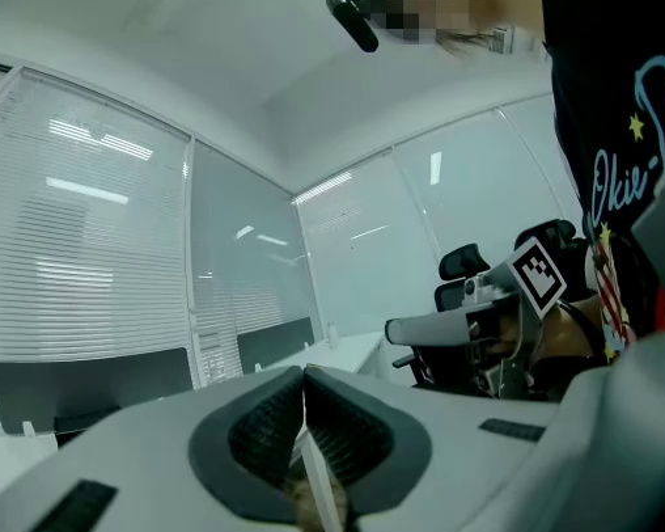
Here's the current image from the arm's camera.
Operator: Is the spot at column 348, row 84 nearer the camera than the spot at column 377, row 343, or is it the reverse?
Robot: Closer: the spot at column 377, row 343
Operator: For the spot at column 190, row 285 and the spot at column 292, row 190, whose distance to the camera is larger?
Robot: I'd go with the spot at column 292, row 190.
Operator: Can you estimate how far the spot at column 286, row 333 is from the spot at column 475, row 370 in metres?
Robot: About 1.34 metres apart.
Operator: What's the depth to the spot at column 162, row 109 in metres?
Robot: The spot at column 162, row 109 sits about 0.81 metres away.
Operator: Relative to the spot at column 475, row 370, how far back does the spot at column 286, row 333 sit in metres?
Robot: Around 1.19 metres deeper.
